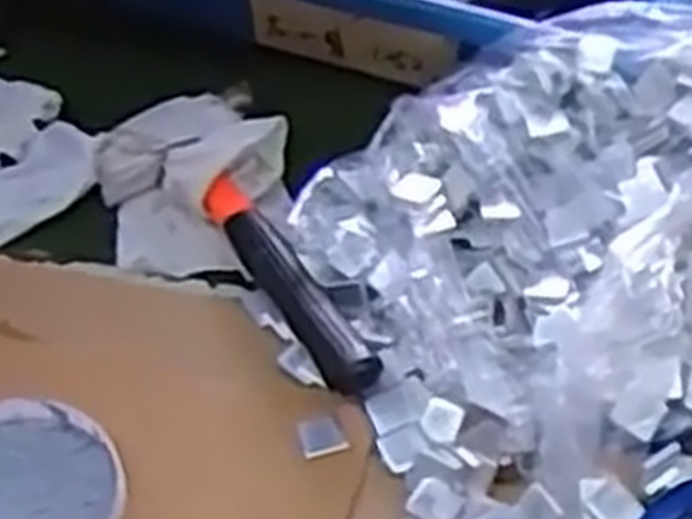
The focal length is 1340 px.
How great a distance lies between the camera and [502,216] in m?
0.66

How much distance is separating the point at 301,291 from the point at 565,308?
124 mm

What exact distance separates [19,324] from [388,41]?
0.26 meters

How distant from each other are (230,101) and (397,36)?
0.10m

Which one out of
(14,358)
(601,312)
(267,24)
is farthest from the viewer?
(267,24)

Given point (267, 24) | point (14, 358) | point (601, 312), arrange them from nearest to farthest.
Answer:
point (601, 312) → point (14, 358) → point (267, 24)

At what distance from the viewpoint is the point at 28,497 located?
60.4 cm

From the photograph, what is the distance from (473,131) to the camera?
674mm

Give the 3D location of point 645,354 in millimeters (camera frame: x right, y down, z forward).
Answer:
(131, 42, 585)

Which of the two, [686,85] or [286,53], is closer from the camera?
[686,85]

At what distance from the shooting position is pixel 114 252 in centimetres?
71.7

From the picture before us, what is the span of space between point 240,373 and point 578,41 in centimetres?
23.8

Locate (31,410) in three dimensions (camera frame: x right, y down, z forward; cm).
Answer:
(-14.4, 7.0, 62.2)

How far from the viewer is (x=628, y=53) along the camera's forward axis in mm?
670

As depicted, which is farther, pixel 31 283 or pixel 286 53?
pixel 286 53

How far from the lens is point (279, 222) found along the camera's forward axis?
0.72m

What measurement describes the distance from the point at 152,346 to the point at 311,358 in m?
0.08

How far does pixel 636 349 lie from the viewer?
1.918ft

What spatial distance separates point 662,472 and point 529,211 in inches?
5.78

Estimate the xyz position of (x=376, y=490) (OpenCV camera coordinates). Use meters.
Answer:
(0.014, 0.103, 0.595)

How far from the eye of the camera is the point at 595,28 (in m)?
0.67

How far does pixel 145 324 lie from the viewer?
0.66 m

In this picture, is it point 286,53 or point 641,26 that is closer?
point 641,26
